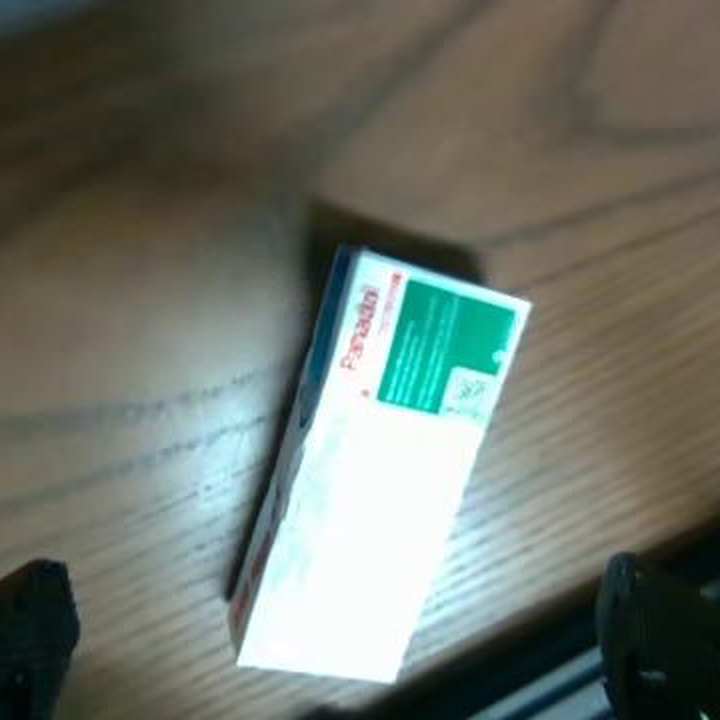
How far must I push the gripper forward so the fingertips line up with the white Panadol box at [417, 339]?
Around 0.085 meters
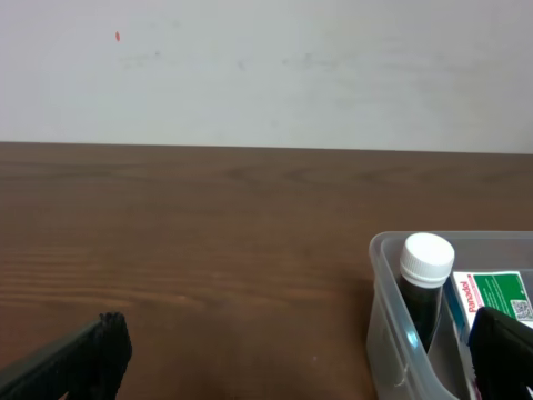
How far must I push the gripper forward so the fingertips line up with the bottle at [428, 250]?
Around 0.107 meters
